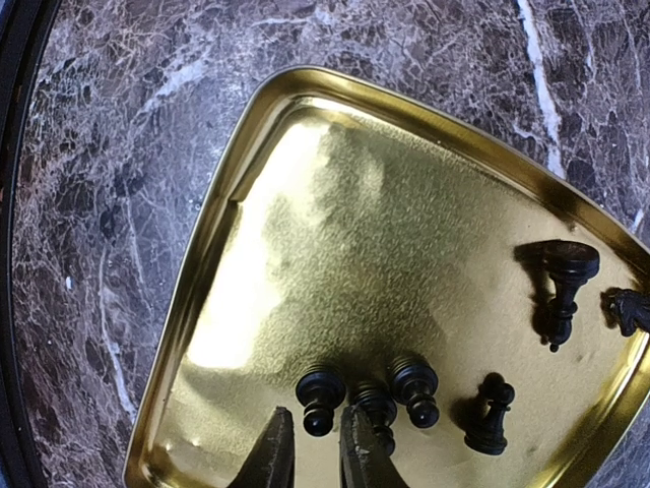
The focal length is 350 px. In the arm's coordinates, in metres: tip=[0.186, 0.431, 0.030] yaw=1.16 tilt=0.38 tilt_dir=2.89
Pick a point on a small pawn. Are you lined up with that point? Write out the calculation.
Small pawn: pixel (483, 434)
Where the gripper would land: (320, 397)
Gap right in the image ≈ 0.056 m
Gap up in the image ≈ -0.013 m
Image right, in the arm's axes = (cos(yaw), sin(yaw)) = (cos(1.16), sin(1.16)) = (0.399, 0.917)
Image up, in the arm's axes = (-sin(yaw), cos(yaw)) = (-0.917, 0.399)
Move = gap right * image right + gap up * image up = 0.056 * (0.399, 0.917) + (-0.013) * (-0.917, 0.399) = (0.034, 0.046) m
Target = tip + move = (0.186, 0.431) + (0.034, 0.046) = (0.220, 0.477) m
Length of the move = sqrt(0.034^2 + 0.046^2) = 0.057 m
Lined up (within 0.02 m)? 0.057 >= 0.02, so no
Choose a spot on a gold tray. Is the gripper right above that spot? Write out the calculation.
Gold tray: pixel (364, 219)
Where the gripper would land: (320, 397)
Gap right in the image ≈ 0.013 m
Gap up in the image ≈ 0.059 m
Image right, in the arm's axes = (cos(yaw), sin(yaw)) = (cos(1.16), sin(1.16)) = (0.399, 0.917)
Image up, in the arm's axes = (-sin(yaw), cos(yaw)) = (-0.917, 0.399)
Move = gap right * image right + gap up * image up = 0.013 * (0.399, 0.917) + 0.059 * (-0.917, 0.399) = (-0.049, 0.035) m
Target = tip + move = (0.186, 0.431) + (-0.049, 0.035) = (0.137, 0.466) m
Length of the move = sqrt((-0.049)^2 + 0.035^2) = 0.060 m
Lined up (within 0.02 m)? 0.060 >= 0.02, so no
